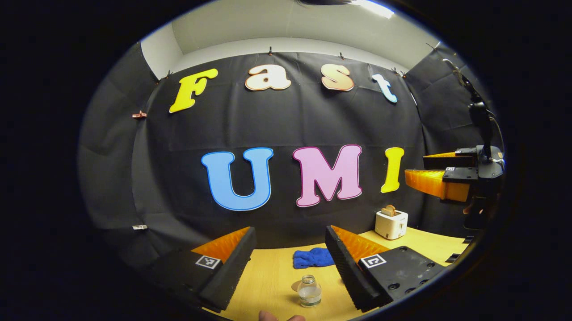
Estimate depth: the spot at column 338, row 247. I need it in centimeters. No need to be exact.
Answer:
9 centimeters
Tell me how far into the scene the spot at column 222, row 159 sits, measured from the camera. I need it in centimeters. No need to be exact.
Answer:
59 centimeters
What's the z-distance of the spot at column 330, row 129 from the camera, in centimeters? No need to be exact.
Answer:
66 centimeters
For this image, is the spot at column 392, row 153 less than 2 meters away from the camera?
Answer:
yes
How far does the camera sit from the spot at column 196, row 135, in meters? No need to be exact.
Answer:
0.58 meters
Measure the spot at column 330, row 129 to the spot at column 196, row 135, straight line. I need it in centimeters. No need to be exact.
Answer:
65 centimeters
